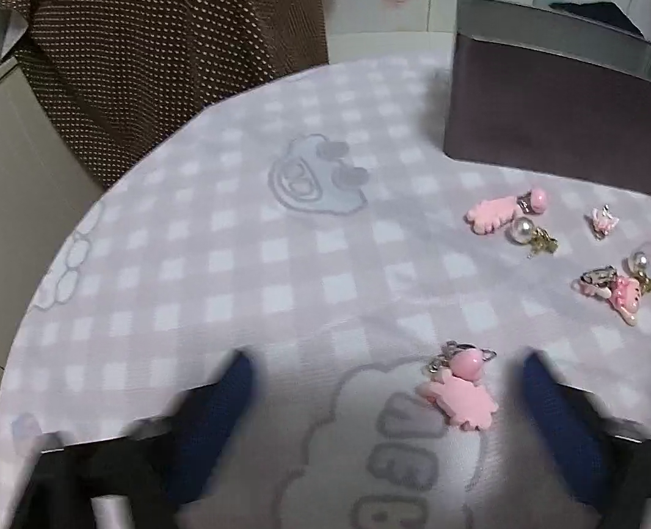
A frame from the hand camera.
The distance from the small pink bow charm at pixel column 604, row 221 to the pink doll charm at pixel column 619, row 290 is 37 millimetres.
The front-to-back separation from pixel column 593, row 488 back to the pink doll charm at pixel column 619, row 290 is 62 millimetres.
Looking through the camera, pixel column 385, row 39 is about 1034 millimetres away.
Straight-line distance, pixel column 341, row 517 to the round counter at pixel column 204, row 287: 101 millimetres.
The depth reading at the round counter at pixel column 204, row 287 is 150 millimetres.
